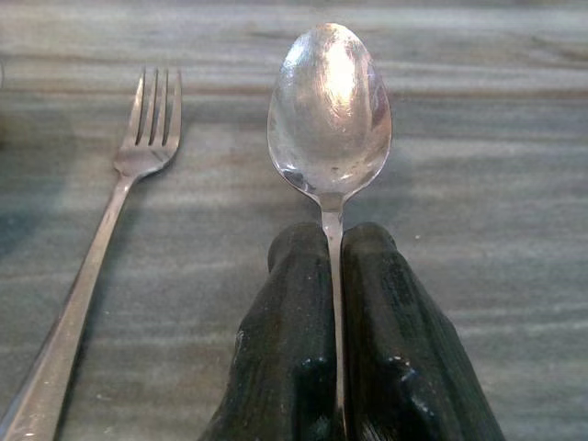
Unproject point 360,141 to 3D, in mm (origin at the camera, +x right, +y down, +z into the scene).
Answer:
(22, -24, 121)

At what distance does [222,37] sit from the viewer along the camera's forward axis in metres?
0.234

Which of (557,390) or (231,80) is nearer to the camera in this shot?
(557,390)

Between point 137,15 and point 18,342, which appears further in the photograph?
point 137,15

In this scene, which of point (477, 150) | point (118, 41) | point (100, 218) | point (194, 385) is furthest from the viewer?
point (118, 41)

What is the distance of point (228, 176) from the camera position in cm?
14.5

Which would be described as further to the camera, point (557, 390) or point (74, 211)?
point (74, 211)

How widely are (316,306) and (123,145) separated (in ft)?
0.409

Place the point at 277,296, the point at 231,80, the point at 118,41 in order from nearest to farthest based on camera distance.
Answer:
1. the point at 277,296
2. the point at 231,80
3. the point at 118,41

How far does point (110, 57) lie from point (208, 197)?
134 millimetres

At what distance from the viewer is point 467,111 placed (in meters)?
0.181

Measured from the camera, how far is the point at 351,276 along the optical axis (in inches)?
3.10

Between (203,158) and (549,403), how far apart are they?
137 millimetres

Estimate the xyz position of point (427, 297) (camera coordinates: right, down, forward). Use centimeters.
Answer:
(2.5, 1.5, 7.0)

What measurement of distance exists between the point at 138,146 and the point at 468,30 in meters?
0.229

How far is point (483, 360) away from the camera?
0.099 metres

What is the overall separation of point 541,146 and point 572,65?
9.8 centimetres

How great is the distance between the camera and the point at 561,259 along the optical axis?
0.398 ft

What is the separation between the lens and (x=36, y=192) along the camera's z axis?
0.136 metres

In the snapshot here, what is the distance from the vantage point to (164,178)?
14.3cm

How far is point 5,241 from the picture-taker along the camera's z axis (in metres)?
0.121

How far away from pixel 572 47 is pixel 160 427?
0.988 feet

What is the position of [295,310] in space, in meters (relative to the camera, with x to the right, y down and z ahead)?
(0.000, 0.017, 0.065)
